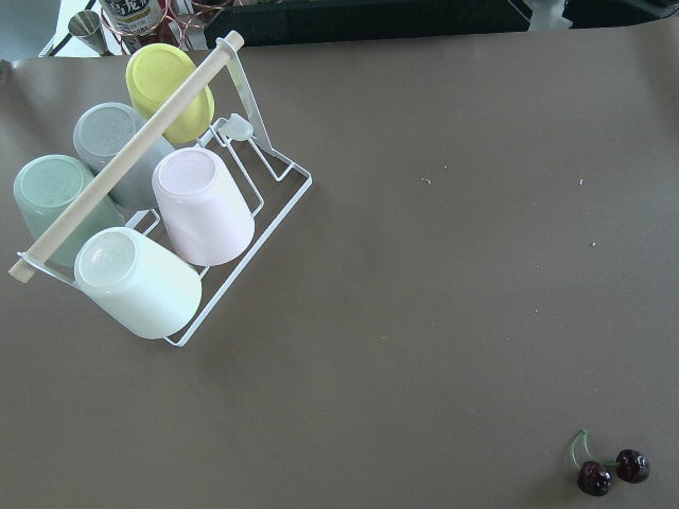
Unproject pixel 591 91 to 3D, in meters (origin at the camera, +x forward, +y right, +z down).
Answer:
(0.567, 0.289, -0.191)

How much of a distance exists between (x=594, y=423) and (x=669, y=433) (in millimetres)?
69

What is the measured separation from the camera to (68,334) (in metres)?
0.51

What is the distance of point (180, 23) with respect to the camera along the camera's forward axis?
0.66 meters

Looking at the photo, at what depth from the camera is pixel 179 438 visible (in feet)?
1.55

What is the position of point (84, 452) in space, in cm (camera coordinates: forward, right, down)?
(47.1, -24.5, 18.7)

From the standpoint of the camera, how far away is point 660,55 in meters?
0.57

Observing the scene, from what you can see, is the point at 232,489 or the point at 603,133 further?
the point at 603,133

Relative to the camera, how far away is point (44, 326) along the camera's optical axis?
0.51m

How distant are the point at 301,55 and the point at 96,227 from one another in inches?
12.91

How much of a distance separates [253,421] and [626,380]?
36.0 cm

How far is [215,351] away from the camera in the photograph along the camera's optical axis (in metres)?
0.49

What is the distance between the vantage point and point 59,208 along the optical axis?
0.37 metres

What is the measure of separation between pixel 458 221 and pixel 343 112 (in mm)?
183

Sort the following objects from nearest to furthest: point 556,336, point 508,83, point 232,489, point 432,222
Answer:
point 232,489, point 556,336, point 432,222, point 508,83

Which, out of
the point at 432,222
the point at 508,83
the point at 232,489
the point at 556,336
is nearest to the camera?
the point at 232,489

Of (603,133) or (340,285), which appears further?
(603,133)

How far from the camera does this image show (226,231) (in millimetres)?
406

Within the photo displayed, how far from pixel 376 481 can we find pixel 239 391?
0.506 feet

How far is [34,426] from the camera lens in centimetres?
47.9

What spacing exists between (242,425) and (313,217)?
223 millimetres

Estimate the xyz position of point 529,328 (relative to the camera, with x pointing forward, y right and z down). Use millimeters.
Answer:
(490, 189, 71)
